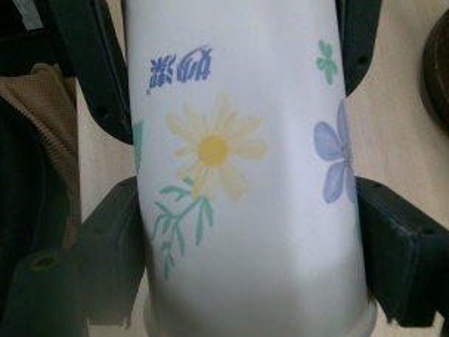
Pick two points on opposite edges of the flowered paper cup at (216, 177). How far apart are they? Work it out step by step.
True size ≈ 4.4 cm
Opposite edges: (139, 183), (352, 169)
Apparent size = √((352 - 139)² + (183 - 169)²) = 213 px
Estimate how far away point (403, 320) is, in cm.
6.4
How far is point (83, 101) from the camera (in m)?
0.17
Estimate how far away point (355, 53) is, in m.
0.08
